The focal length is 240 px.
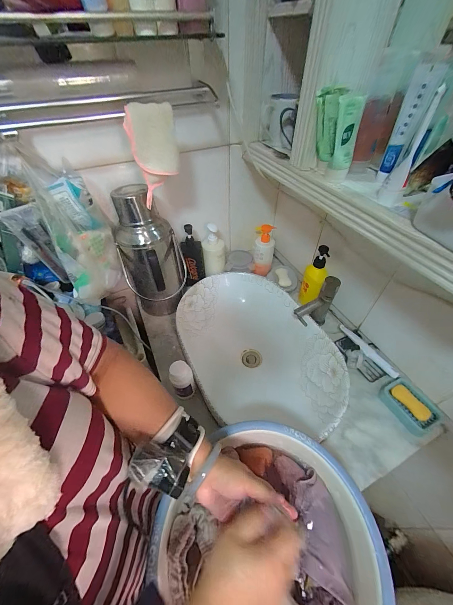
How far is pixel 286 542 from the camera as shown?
28.5 cm

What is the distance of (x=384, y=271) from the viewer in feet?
1.956

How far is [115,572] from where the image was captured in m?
0.298

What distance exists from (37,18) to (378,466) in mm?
1008

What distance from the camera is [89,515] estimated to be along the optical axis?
259 millimetres

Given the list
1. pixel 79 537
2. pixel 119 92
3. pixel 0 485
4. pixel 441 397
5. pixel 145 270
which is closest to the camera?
pixel 0 485

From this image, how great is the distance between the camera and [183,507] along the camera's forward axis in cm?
42.9

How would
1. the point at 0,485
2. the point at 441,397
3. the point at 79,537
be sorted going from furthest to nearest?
1. the point at 441,397
2. the point at 79,537
3. the point at 0,485

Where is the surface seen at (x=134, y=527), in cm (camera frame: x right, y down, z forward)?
(-12.6, 30.8, 33.7)

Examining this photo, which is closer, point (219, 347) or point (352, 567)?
point (352, 567)

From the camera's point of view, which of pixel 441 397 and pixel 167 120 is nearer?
pixel 167 120

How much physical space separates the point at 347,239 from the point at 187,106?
1.702ft

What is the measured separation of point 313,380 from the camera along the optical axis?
69.2 centimetres

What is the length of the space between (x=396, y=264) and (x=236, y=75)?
0.786 m

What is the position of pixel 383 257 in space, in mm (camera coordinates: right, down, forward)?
(389, -112, 595)

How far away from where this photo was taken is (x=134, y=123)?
0.479 metres

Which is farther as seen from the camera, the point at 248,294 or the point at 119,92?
the point at 248,294

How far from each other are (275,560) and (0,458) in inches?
11.76

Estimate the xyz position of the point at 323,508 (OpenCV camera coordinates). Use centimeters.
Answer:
(17.3, 36.3, 43.1)

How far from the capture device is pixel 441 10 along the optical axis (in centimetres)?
42.3

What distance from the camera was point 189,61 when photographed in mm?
521

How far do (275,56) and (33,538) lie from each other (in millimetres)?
953

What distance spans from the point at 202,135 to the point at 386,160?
0.449 m
